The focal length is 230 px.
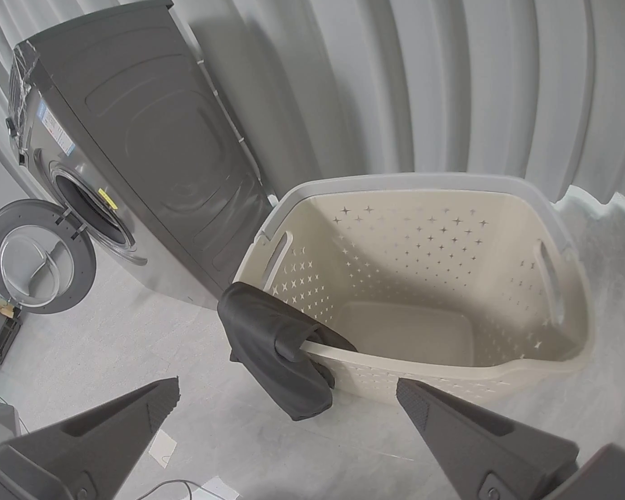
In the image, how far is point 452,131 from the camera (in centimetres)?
59.5

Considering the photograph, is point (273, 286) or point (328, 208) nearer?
point (273, 286)

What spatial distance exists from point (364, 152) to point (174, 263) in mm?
688

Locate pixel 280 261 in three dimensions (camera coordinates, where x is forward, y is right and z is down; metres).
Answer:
(0.367, -0.051, 0.019)

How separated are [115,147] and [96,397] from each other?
3.070 ft

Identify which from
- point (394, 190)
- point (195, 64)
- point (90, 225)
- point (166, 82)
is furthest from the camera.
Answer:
point (90, 225)

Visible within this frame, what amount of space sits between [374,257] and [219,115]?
0.543m

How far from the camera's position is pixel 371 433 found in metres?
0.385

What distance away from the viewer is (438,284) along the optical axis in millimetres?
457

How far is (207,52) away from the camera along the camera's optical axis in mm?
547

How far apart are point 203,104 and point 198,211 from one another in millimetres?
282

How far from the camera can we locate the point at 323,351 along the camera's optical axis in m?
0.224

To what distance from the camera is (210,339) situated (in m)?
0.648

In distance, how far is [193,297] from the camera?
2.190 feet

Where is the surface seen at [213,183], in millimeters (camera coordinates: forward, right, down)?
(559, -251, -175)

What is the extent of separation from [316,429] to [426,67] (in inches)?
35.80

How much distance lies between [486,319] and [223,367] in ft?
2.092

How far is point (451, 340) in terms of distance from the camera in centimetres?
46.4

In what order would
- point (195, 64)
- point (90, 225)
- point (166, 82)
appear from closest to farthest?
1. point (166, 82)
2. point (195, 64)
3. point (90, 225)

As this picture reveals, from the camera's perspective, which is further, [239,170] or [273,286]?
[239,170]

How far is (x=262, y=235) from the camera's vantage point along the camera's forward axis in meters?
0.332

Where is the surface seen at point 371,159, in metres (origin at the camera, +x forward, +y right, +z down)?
(0.778, 0.208, -0.309)

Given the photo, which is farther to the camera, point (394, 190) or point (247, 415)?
point (247, 415)
